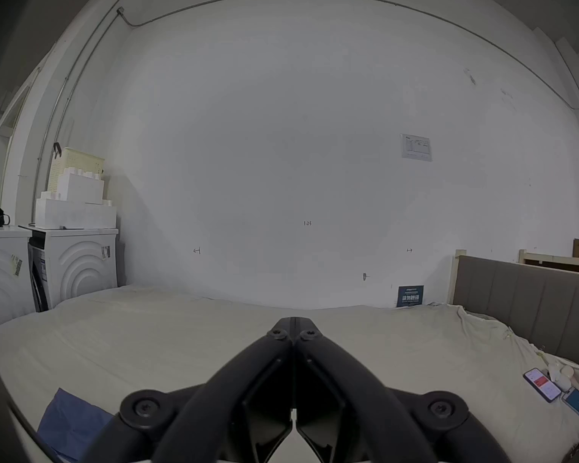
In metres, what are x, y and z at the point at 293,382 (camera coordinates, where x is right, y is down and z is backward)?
(0.002, 0.073, -0.088)

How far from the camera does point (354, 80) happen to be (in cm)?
112.9

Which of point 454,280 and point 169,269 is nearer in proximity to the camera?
point 454,280

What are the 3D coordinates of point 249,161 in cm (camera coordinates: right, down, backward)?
(-22.9, -40.0, -118.2)

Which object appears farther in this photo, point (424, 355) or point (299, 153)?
point (299, 153)

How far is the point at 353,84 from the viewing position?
1.13 meters

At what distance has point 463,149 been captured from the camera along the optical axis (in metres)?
1.08

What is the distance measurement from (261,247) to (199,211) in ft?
1.43

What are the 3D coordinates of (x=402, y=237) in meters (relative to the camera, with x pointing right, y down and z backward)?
(0.648, 0.040, -1.124)

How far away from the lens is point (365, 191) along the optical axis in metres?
1.14

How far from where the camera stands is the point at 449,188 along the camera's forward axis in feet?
3.59

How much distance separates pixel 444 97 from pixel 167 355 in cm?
207.6

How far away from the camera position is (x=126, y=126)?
1.25 m

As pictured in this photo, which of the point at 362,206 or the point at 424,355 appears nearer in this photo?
the point at 424,355

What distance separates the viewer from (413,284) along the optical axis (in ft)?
3.67

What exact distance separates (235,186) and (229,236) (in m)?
0.29

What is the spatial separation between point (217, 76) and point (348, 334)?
172.0 centimetres

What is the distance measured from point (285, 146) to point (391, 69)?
3.213ft

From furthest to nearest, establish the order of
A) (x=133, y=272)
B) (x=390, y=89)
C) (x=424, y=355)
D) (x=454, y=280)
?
1. (x=133, y=272)
2. (x=390, y=89)
3. (x=454, y=280)
4. (x=424, y=355)

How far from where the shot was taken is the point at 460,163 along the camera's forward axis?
3.554ft

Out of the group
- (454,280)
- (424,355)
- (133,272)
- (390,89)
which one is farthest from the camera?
(133,272)

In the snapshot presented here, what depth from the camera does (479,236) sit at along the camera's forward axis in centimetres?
107.6

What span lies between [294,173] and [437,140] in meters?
0.97
